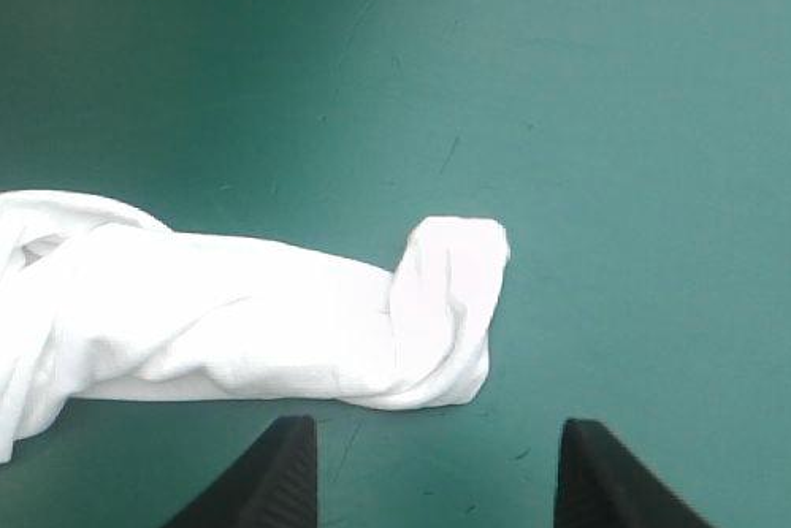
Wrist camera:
Input: Determine the axial distance between the fingertips and the cloth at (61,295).
Output: 0.217 m.
Input: The cloth sideways from the fingers: how far?
Output: Left by 0.164 m.
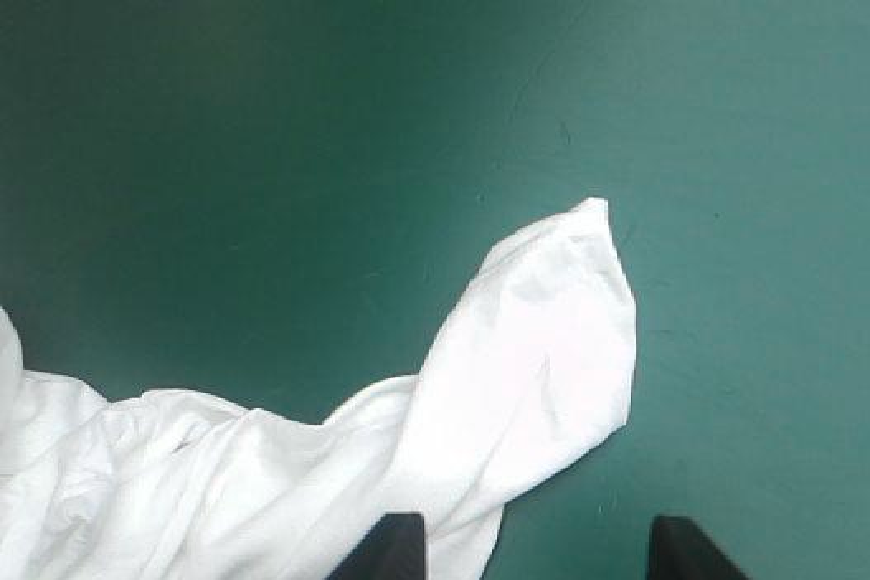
Input: Determine the axial distance between the fingertips and the cloth at (162,513).
Output: 0.172 m.
Input: The cloth at (162,513) sideways from the fingers: how far?
Output: Left by 0.142 m.
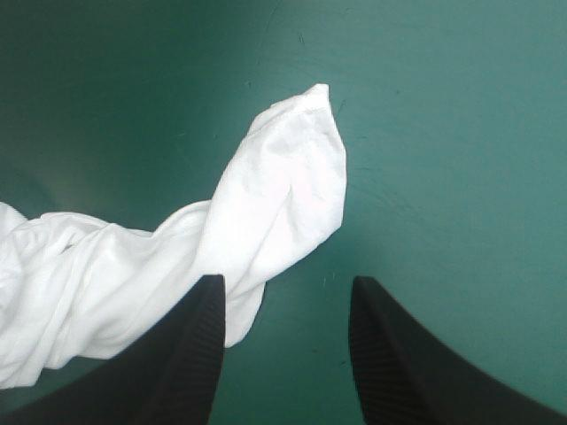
Input: Determine the axial distance between the fingertips and the cloth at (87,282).
Output: 0.148 m.
Input: The cloth sideways from the fingers: how far?
Output: Left by 0.131 m.
